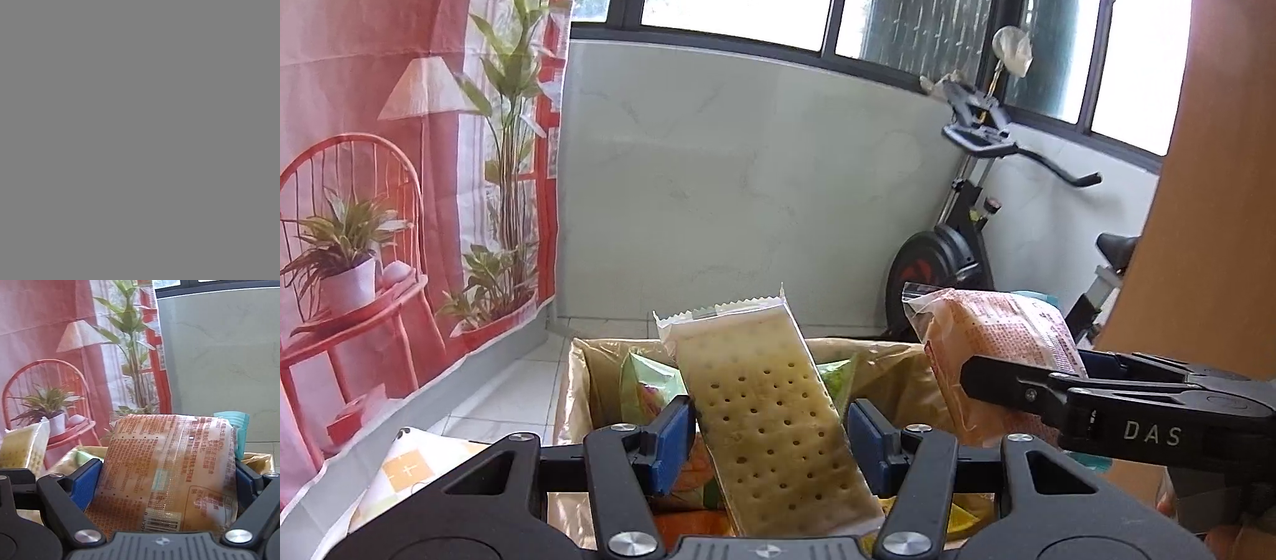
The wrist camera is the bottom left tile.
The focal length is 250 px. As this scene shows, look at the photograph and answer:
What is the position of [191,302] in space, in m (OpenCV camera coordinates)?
(0.337, -0.779, 1.547)

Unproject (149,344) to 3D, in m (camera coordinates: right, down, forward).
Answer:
(0.054, -0.445, 1.470)

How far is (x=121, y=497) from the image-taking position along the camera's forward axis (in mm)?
114

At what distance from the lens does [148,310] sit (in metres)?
1.414

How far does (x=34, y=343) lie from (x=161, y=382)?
0.813 meters

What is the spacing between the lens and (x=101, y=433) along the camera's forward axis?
52.88 inches

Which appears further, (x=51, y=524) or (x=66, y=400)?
(x=66, y=400)

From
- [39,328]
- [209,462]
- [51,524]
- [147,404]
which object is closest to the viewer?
[51,524]

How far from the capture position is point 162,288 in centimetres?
168.8

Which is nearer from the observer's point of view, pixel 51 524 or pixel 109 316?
pixel 51 524

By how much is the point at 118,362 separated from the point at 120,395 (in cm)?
18.2

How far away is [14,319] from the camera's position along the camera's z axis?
97.4 cm

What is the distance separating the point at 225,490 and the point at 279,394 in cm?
171.7

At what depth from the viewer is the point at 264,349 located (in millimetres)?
1473

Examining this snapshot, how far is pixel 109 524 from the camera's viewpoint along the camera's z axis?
0.357 feet

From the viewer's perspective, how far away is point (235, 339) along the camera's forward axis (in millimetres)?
1527

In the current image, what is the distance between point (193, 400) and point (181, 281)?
2.872 feet

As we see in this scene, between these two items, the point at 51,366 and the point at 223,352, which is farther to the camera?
the point at 223,352

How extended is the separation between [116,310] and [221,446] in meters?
1.326

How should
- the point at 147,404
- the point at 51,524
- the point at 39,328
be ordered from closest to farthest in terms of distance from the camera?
the point at 51,524, the point at 39,328, the point at 147,404

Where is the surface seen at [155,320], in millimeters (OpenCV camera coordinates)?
(85, -597, 1459)

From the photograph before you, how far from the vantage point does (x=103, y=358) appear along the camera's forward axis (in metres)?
1.291
